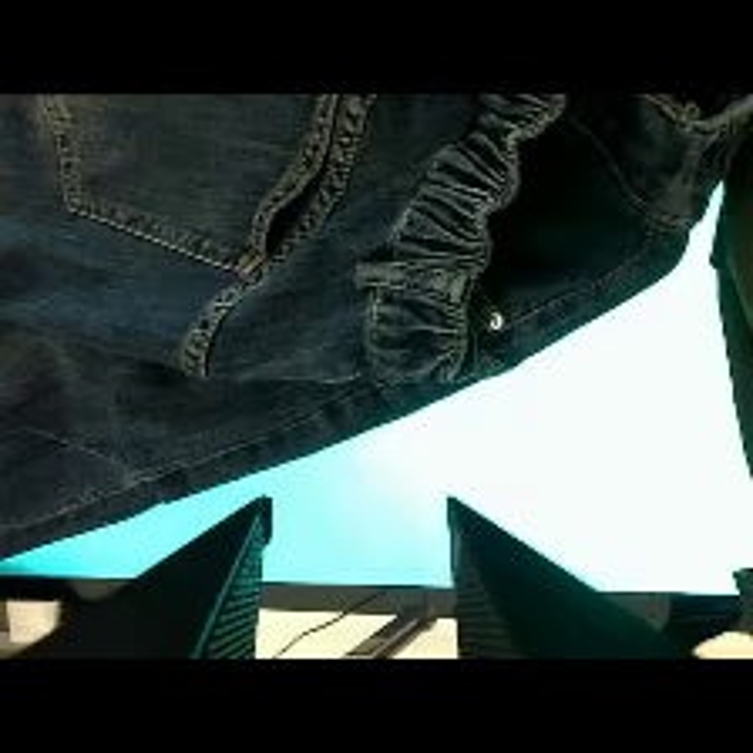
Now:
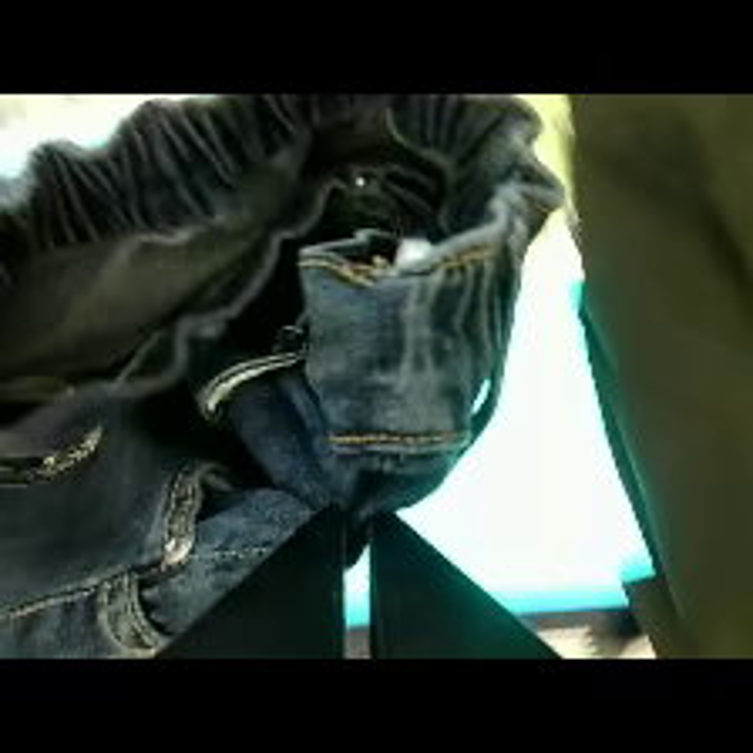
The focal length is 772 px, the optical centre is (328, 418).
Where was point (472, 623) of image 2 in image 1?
on the gripper
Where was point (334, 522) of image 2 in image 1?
on the gripper
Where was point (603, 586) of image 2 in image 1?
[706, 579]
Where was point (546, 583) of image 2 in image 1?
[644, 569]
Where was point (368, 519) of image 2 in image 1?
on the gripper
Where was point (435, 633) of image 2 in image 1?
on the gripper
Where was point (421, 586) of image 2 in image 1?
on the gripper
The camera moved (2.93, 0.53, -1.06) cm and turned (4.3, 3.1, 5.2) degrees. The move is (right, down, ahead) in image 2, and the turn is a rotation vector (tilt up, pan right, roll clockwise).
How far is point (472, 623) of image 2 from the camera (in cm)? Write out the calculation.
In image 1: it moves with the camera, so can't triangulate
Estimated depth: about 10.8 cm
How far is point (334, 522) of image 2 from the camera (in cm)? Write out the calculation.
In image 1: it moves with the camera, so can't triangulate
Estimated depth: about 14.9 cm
